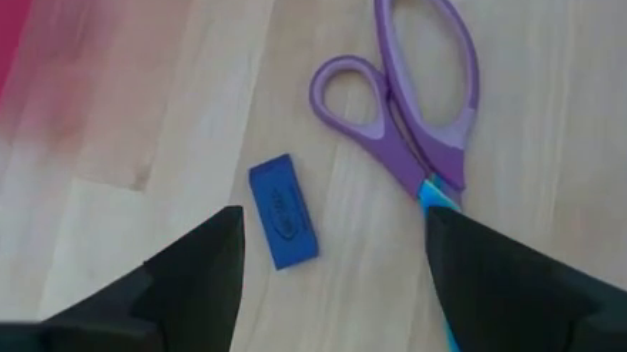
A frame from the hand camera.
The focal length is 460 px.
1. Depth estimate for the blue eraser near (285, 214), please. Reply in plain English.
Roughly 20.9 cm from the viewpoint.
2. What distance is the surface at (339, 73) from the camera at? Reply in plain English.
Roughly 21.8 cm.
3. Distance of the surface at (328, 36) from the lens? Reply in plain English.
22.1 cm from the camera.
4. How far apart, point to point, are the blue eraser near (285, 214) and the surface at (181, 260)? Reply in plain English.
I'd say 13.2 cm.
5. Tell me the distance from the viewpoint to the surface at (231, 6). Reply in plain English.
The depth is 23.5 cm.
